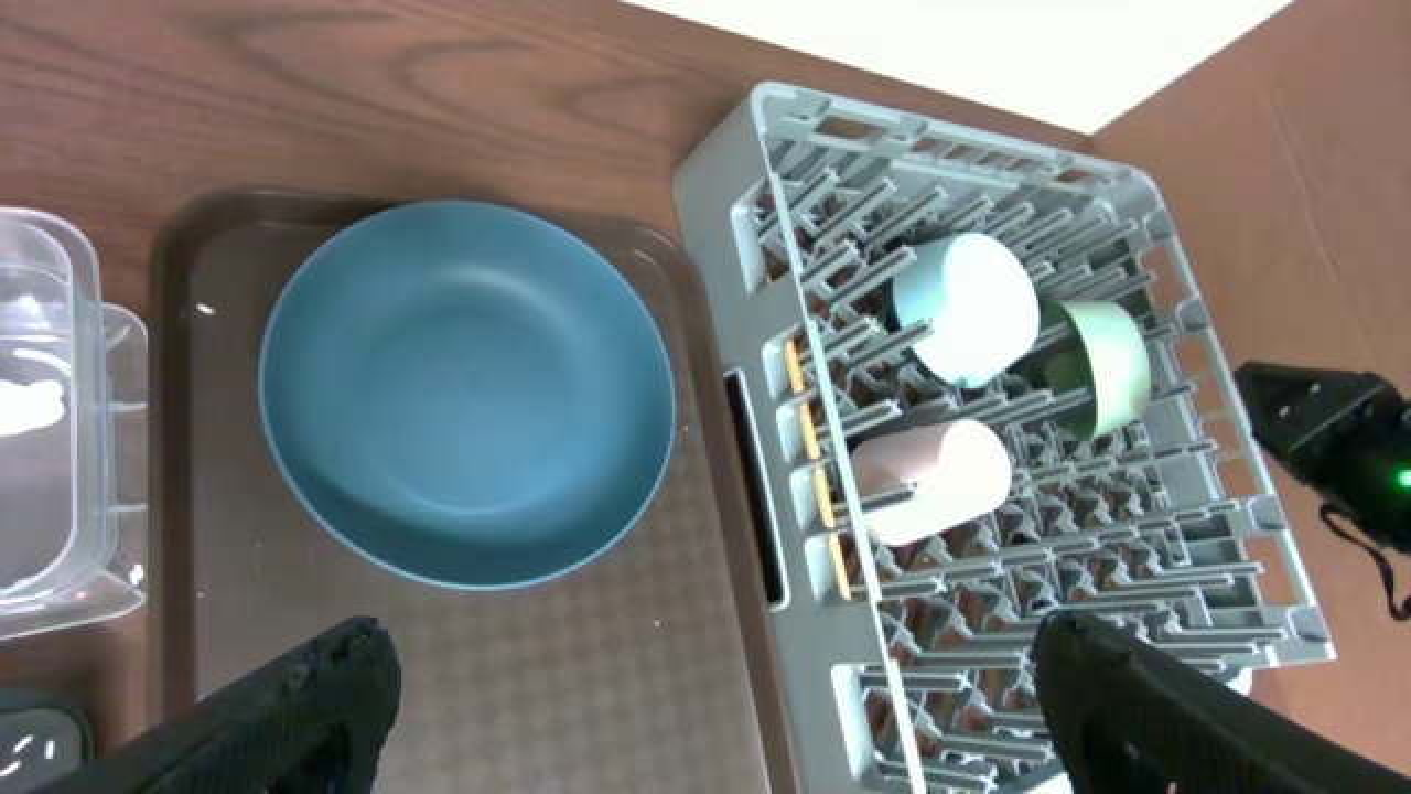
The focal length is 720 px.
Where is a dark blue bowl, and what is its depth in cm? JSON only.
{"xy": [468, 395], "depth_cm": 39.6}
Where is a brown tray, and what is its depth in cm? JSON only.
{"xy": [589, 682], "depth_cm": 38.4}
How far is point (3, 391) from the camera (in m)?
0.286
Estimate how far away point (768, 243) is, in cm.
44.1
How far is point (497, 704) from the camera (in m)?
0.358
